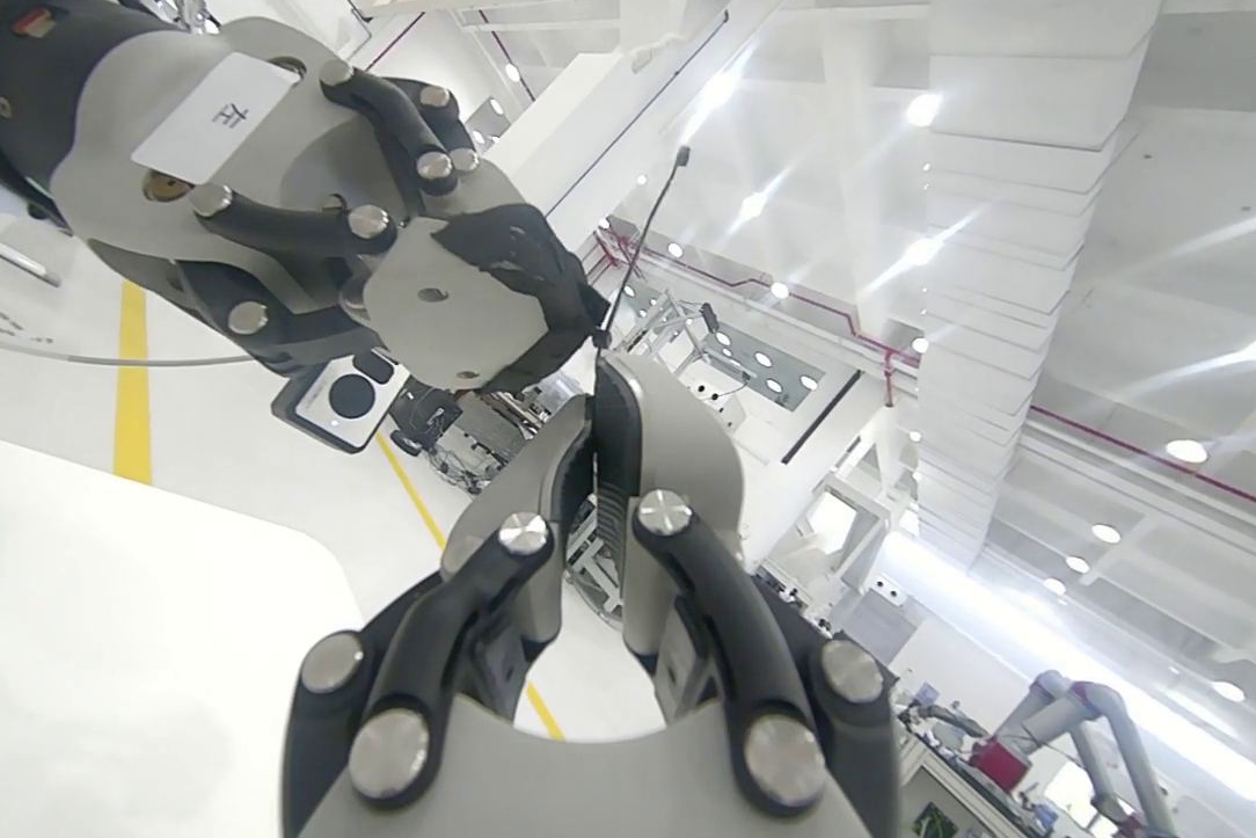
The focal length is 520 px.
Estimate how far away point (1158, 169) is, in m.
3.010
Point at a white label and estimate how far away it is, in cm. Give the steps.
Pixel: (240, 90)
Opposite edges: (164, 173), (269, 63)
Span in the image = √((269 - 164)² + (173 - 63)²) = 152 px
True span ≈ 3.8 cm
Distance = focal length × true span / span in the image = 520 × 3.8 / 152 = 13.0 cm
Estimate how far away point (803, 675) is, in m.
0.068
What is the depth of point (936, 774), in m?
2.332
